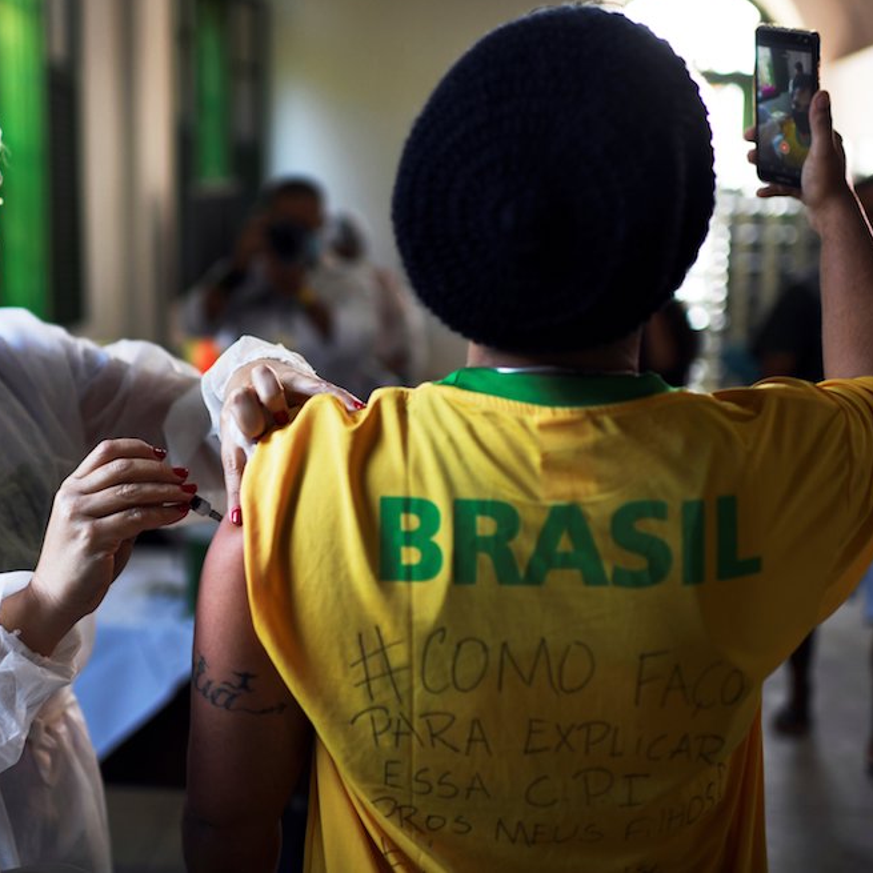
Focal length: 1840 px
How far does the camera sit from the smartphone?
1.74 m
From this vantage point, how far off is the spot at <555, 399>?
1.49 m
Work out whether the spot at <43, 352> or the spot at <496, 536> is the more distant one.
The spot at <43, 352>
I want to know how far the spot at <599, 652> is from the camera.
1.47 m
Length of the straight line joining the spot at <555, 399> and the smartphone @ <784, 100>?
0.46 m
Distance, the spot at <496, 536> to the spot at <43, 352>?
0.87 m
